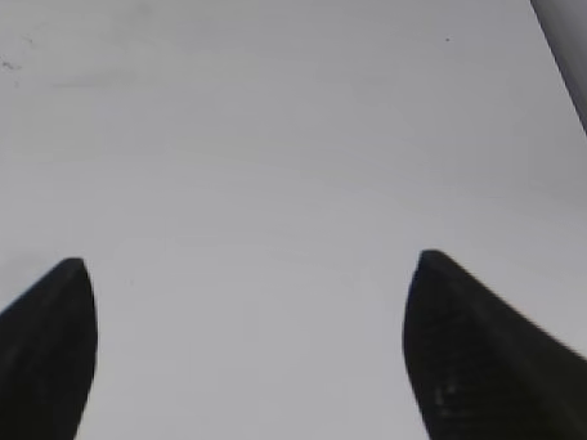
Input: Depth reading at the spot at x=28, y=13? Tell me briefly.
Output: 43.9 centimeters or so.
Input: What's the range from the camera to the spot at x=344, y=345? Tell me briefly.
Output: I'd estimate 33.9 centimeters.
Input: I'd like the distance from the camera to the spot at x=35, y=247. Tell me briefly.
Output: Maybe 33.9 centimeters.
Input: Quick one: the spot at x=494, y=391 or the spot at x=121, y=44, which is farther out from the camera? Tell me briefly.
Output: I'd go with the spot at x=121, y=44.
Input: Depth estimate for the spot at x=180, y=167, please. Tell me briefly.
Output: 38.5 centimeters, roughly.
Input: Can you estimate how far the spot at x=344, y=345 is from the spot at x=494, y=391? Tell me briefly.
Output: I get 25.4 centimeters.
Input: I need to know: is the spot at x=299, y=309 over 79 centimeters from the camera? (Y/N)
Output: N
